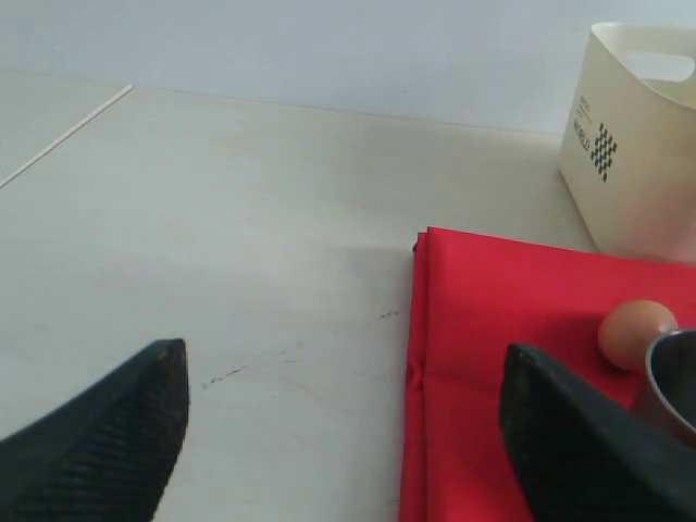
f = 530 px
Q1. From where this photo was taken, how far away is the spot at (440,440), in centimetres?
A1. Depth: 27.0 cm.

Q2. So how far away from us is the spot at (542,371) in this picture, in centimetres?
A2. Somewhere near 10.2 cm.

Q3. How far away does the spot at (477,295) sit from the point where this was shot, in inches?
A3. Maybe 14.1 in.

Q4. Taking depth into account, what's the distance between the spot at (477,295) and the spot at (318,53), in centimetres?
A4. That's roughly 41.2 cm.

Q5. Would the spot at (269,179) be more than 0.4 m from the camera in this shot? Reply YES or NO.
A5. YES.

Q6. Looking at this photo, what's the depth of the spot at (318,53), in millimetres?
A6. It's 653 mm away.

